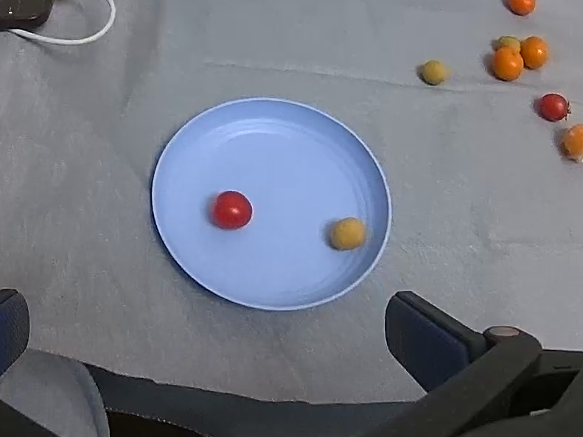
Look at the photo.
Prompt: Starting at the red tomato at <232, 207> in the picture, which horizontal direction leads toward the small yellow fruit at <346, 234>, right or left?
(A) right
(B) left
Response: (A) right

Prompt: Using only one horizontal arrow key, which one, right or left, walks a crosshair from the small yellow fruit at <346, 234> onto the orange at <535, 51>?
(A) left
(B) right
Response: (B) right

